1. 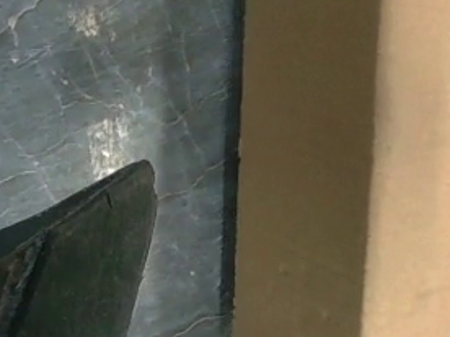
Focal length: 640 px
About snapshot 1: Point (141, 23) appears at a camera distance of 8 inches.
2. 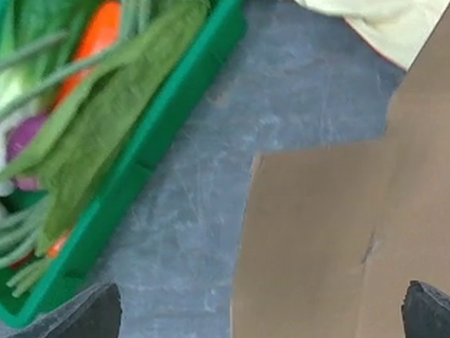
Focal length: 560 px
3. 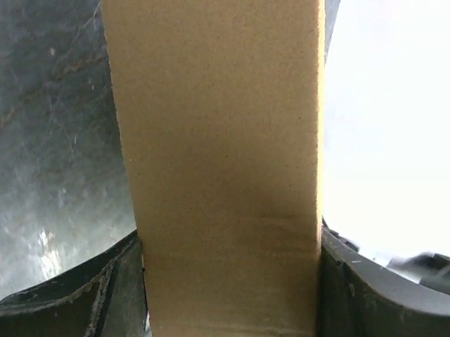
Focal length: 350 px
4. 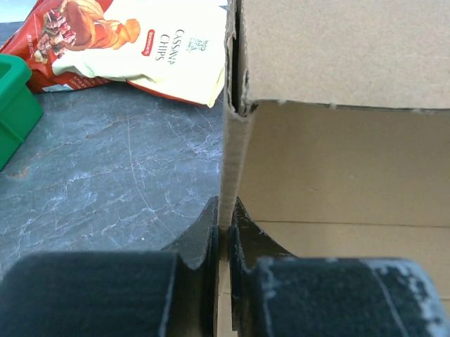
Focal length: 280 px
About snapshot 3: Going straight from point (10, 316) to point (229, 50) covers 3 inches.
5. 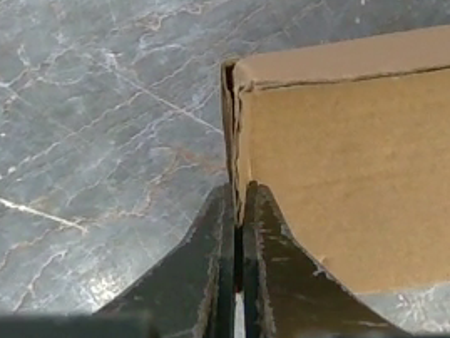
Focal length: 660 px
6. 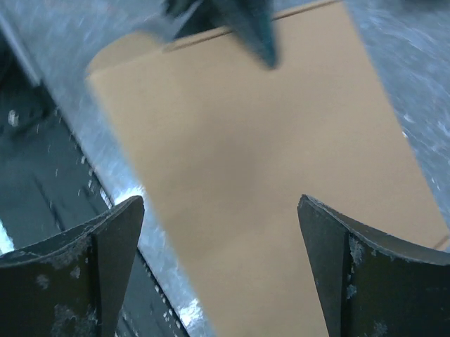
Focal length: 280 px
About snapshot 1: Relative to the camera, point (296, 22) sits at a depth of 7 inches.
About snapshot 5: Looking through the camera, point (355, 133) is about 6 inches away.
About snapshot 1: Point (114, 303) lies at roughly 5 inches from the camera.
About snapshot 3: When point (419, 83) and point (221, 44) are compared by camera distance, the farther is point (419, 83).
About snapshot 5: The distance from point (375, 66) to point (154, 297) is 3 inches.
